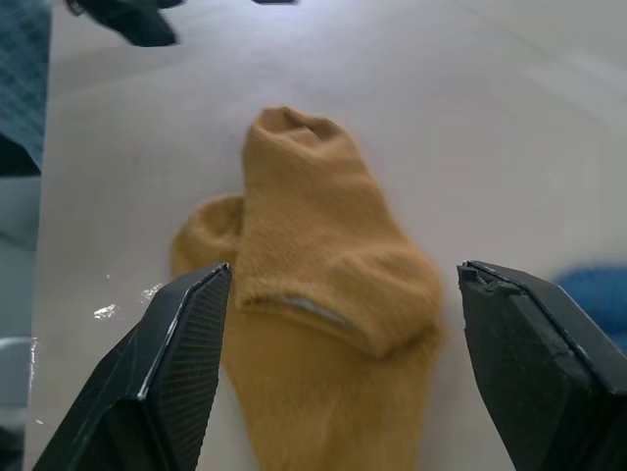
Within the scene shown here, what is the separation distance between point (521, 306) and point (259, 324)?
0.122 m

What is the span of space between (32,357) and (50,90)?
270 millimetres

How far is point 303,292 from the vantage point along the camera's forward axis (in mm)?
173

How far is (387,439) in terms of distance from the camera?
137 millimetres

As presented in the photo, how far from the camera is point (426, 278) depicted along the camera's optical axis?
16.8 centimetres

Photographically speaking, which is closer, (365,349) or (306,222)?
(365,349)

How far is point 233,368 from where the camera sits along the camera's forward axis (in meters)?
0.166

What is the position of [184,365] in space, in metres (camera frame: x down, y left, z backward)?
(0.023, 0.022, -0.068)

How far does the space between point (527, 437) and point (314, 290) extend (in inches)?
4.43

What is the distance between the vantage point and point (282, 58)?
32.8cm

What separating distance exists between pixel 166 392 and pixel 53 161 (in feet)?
0.939

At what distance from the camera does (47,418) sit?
167 millimetres

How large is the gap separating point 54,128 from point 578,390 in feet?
1.214

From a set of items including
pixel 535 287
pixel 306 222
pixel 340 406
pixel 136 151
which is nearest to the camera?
pixel 535 287

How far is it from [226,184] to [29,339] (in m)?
0.133

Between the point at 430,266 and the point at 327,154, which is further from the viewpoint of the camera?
the point at 327,154

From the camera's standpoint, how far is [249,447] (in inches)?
5.91

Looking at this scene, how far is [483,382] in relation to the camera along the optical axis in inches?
3.34

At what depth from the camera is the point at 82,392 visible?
6.1cm

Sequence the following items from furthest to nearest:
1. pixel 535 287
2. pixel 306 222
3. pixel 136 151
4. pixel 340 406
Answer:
1. pixel 136 151
2. pixel 306 222
3. pixel 340 406
4. pixel 535 287

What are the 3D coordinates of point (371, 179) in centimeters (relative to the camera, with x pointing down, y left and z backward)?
(-3.3, -3.7, -22.3)

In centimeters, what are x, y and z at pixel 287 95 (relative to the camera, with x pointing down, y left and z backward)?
(-10.8, 1.6, -29.3)

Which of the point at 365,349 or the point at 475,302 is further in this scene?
the point at 365,349
